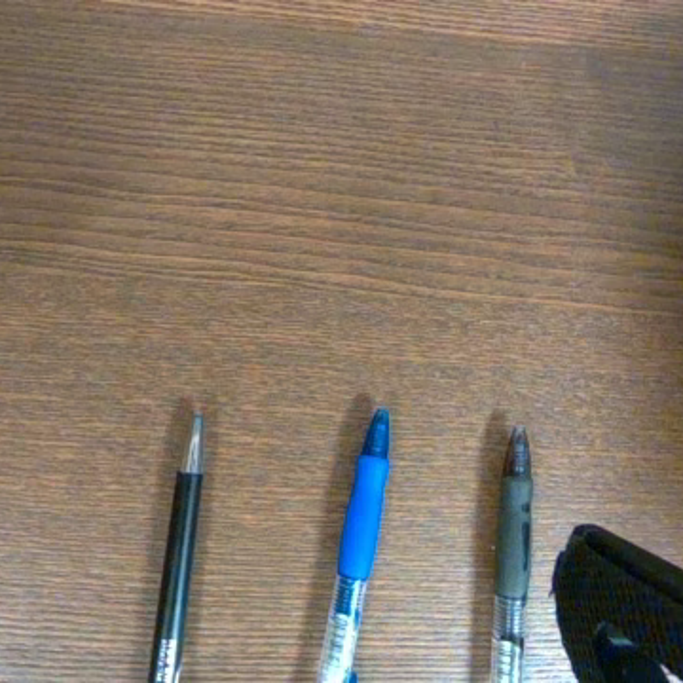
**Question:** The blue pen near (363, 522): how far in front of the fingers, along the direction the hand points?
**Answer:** The blue pen near (363, 522): 8.8 centimetres.

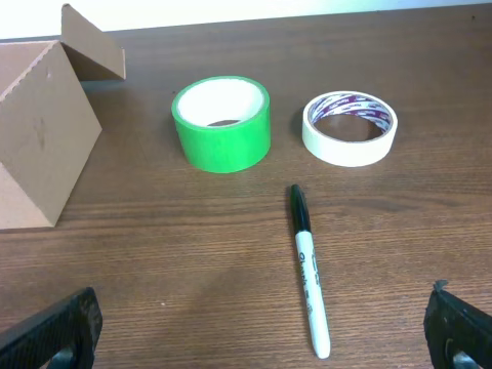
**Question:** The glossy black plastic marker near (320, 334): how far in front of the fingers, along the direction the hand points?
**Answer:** The glossy black plastic marker near (320, 334): 7.4 centimetres.

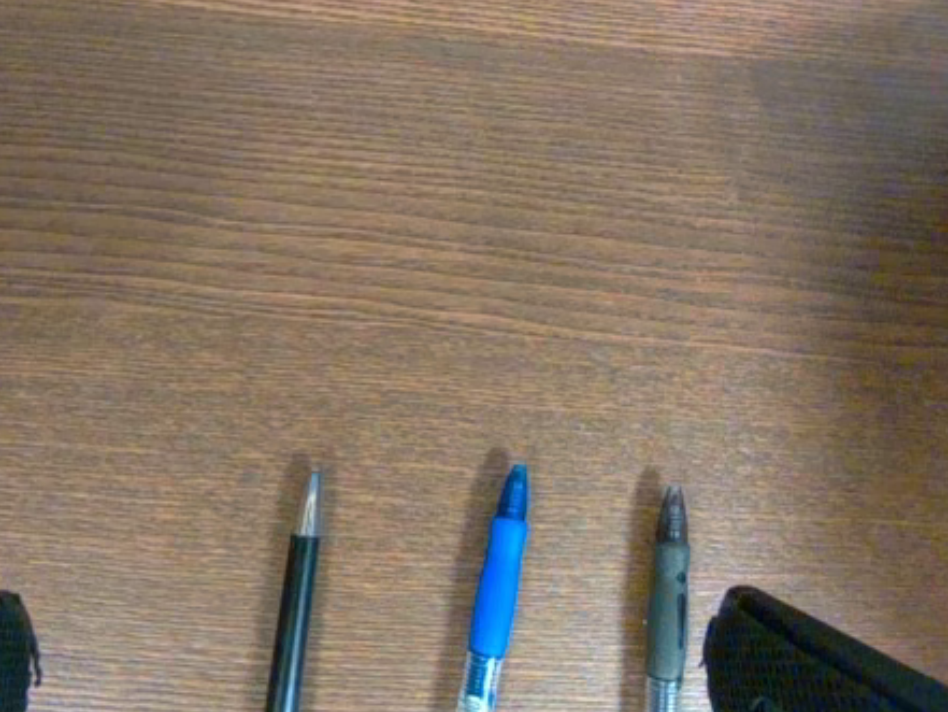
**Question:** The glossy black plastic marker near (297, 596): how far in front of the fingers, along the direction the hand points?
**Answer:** The glossy black plastic marker near (297, 596): 9.0 centimetres.

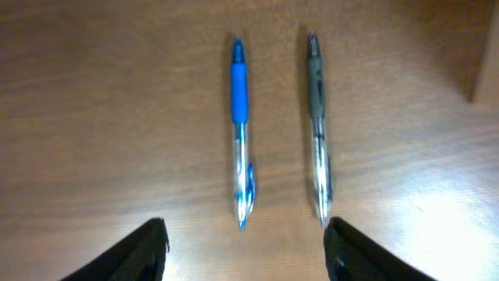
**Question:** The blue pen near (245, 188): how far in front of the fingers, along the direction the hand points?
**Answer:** The blue pen near (245, 188): 9.3 centimetres.

